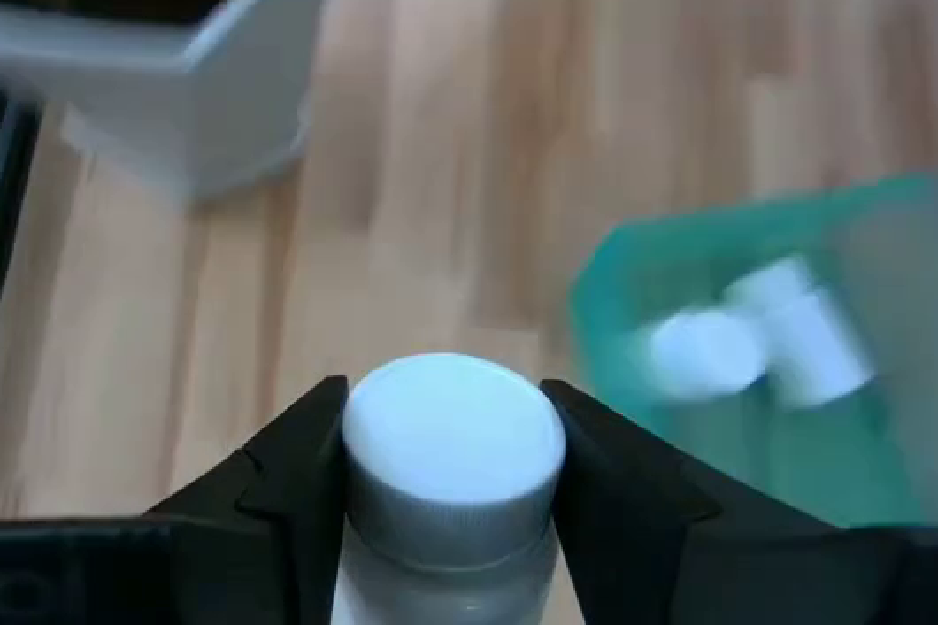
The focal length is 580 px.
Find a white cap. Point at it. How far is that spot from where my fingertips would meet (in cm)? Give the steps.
Where the fingertips would meet: at (453, 411), depth ≈ 11.0 cm
White cap: at (453, 436), depth ≈ 8.8 cm
Ahead = object depth − fingertip depth = 8.8 − 11.0 = -2.2 cm
Right of the fingertips ≈ -0.2 cm
Down from the fingertips ≈ 0.0 cm
Straight-line distance = √(ahead² + right² + down²) = √((-2.2)² + (-0.2)² + 0.0²) = 2.2 cm
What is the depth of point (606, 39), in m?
0.34
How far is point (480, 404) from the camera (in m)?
0.09
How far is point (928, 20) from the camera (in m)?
0.37
